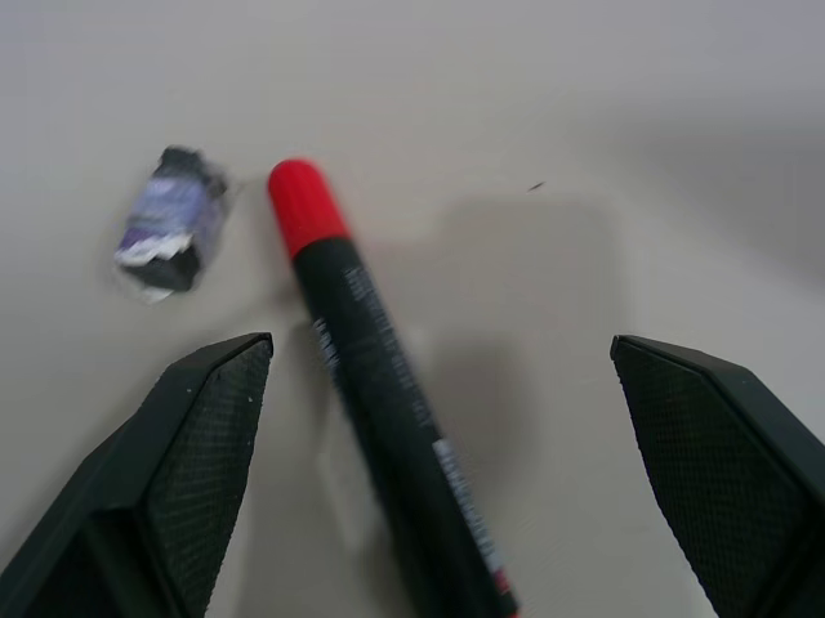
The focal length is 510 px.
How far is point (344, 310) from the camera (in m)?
0.111
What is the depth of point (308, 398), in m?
0.117
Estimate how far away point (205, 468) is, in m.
0.069
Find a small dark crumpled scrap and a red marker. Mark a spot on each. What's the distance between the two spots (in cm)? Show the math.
Small dark crumpled scrap: pixel (174, 238), depth ≈ 11.7 cm
Red marker: pixel (380, 386), depth ≈ 10.4 cm
Difference across the image ≈ 5.9 cm
Depth difference = 11.7 - 10.4 = 1.3 cm
Straight-line distance = sqrt(difference across the image^2 + depth difference^2) = sqrt(5.9^2 + 1.3^2) = 6.0 cm
